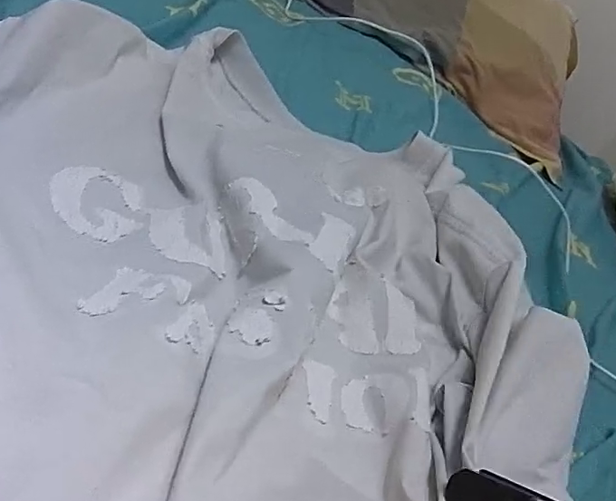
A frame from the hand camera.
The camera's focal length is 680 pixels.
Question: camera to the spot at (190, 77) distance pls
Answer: 0.476 m

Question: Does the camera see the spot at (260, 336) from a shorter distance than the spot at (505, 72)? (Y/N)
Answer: Y

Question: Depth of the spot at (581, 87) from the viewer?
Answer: 1.320 m

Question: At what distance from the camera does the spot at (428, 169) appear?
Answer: 0.567 m

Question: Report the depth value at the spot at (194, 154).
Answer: 0.396 m

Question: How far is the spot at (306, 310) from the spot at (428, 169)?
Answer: 0.295 m

